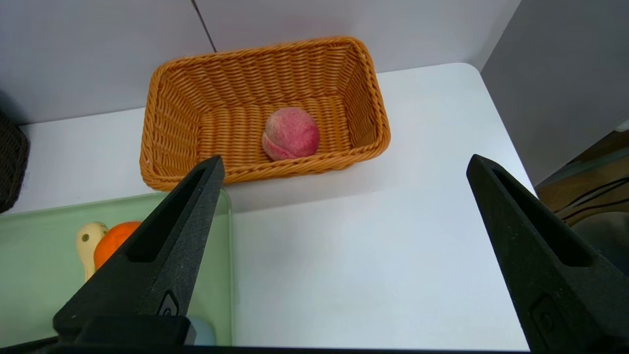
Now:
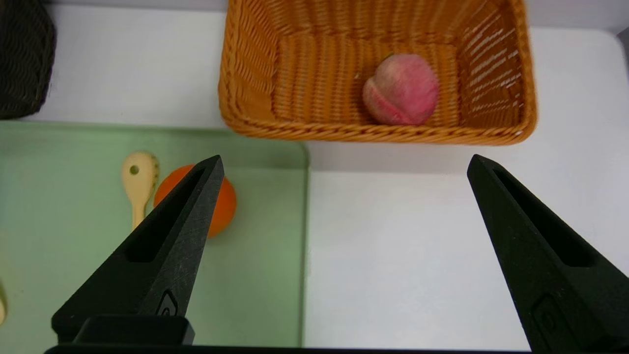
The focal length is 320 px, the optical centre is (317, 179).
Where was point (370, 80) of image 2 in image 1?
[264, 132]
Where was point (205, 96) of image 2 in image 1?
hidden
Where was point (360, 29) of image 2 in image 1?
[263, 97]
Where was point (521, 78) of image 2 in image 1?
[374, 108]
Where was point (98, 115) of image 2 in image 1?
[60, 201]
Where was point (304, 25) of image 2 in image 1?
[218, 102]
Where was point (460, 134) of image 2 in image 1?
[328, 157]
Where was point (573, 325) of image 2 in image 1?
on the gripper
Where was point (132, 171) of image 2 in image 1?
[84, 239]
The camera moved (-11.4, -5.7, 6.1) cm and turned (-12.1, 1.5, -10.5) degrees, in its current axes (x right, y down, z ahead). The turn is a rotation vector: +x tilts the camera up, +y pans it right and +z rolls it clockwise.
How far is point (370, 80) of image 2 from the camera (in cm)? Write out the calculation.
Match in image 1: (264, 132)
Lens distortion: small
Corrected for the turn = (264, 132) rotated by (12.1, -1.5, 10.5) degrees = (268, 49)
Shift in x = 268 - 370 = -102 px
Pixels from centre = 268 - 317 = -49 px
Depth = (focal length * move right - pixels from centre * move ahead) / shift = (320 * (-11.4) - (-49) * 6.1) / (-102) = (-3648 - (-298.9)) / (-102) = -3349.1 / (-102) = 32.8 cm
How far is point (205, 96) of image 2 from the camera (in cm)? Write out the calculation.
Match in image 1: hidden, so can't triangulate
Estimated depth ≈ 38.4 cm
